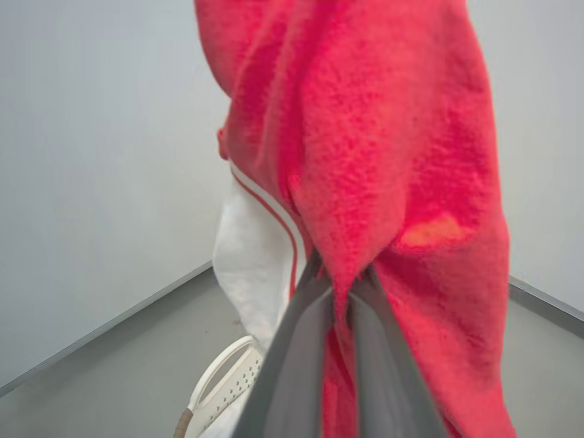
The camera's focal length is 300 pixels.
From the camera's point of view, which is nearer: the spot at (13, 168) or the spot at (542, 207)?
the spot at (13, 168)

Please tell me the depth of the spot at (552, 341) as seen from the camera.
approx. 53.4 centimeters

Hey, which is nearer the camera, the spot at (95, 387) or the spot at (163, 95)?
the spot at (163, 95)

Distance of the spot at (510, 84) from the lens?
approx. 41.9 centimeters

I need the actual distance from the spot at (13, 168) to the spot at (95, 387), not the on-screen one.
approx. 38.9 centimeters

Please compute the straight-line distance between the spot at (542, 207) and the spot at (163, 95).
approx. 63.4 centimeters

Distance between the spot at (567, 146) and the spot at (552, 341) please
approx. 39.9 centimeters

